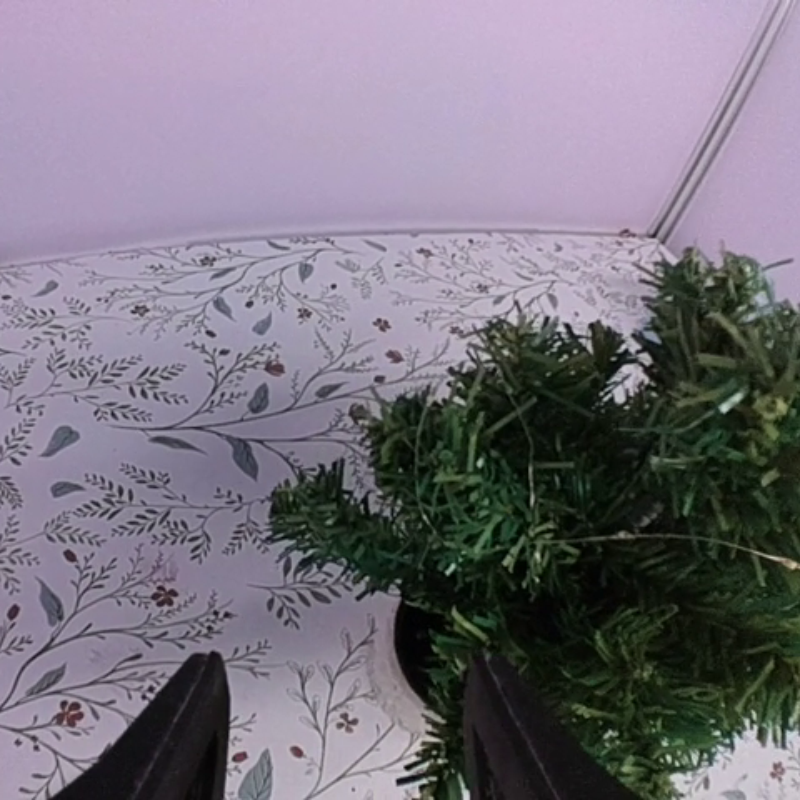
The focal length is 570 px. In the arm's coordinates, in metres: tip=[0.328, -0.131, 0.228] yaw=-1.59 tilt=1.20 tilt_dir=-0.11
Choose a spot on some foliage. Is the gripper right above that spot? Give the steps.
Foliage: pixel (634, 517)
Going straight down, the gripper lands at: (249, 768)
Offset right in the picture ≈ 0.087 m
Offset up in the picture ≈ 0.049 m
Picture right, in the arm's axes = (cos(yaw), sin(yaw)) = (cos(-1.59), sin(-1.59)) = (-0.019, -1.000)
Picture up, in the arm's axes = (-sin(yaw), cos(yaw)) = (1.000, -0.019)
Move = offset right · picture right + offset up · picture up = 0.087 · (-0.019, -1.000) + 0.049 · (1.000, -0.019) = (0.047, -0.088) m
New position = tip + move = (0.328, -0.131) + (0.047, -0.088) = (0.375, -0.219) m
Length of the move = √(0.047² + (-0.088)²) = 0.100 m
Lined up (within 0.02 m)? 0.100 ≥ 0.02, so no
